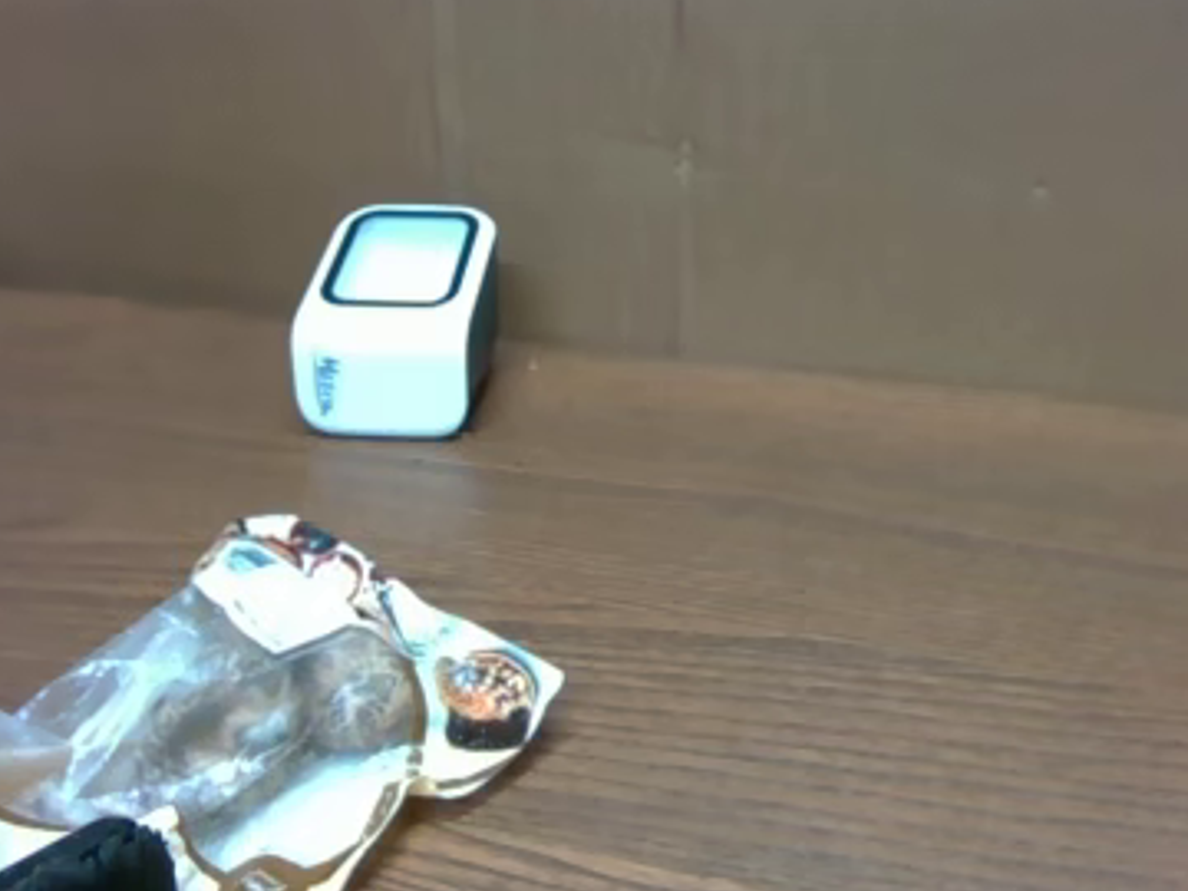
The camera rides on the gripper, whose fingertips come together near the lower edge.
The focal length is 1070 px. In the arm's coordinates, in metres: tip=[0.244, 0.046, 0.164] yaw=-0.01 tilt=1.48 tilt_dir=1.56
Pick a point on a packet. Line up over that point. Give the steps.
Packet: pixel (298, 701)
Where the gripper would land: below the image
Gap right in the image ≈ -0.119 m
Gap up in the image ≈ 0.185 m
Image right, in the arm's axes = (cos(yaw), sin(yaw)) = (cos(-0.01), sin(-0.01)) = (1.000, -0.010)
Image up, in the arm's axes = (-sin(yaw), cos(yaw)) = (0.010, 1.000)
Move = gap right * image right + gap up * image up = -0.119 * (1.000, -0.010) + 0.185 * (0.010, 1.000) = (-0.117, 0.186) m
Goal = tip + move = (0.244, 0.046) + (-0.117, 0.186) = (0.127, 0.232) m
Distance to move = sqrt((-0.117)^2 + 0.186^2) = 0.220 m
Lined up to begin with (within 0.02 m)? 0.220 >= 0.02, so no
